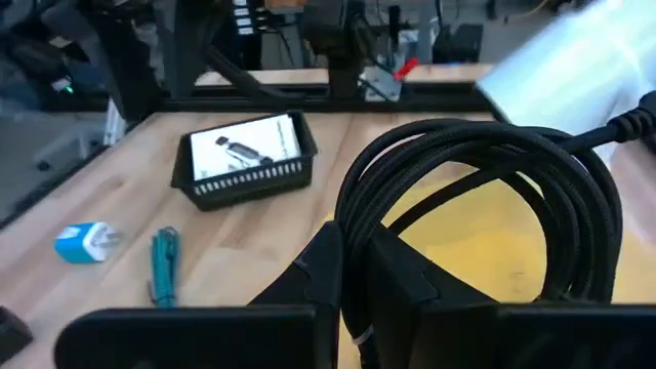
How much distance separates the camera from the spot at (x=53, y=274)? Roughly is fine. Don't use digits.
Thirty-three centimetres.
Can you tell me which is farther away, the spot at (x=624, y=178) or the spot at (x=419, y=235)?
The spot at (x=624, y=178).
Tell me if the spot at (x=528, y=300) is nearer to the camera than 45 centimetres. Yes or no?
Yes.
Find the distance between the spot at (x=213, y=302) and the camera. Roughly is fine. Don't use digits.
Twenty-nine centimetres.
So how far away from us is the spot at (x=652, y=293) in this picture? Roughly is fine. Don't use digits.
Twenty-four centimetres.
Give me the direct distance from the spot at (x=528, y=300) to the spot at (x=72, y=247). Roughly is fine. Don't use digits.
Forty-one centimetres.
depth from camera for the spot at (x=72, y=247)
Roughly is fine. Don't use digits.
Thirty-two centimetres.
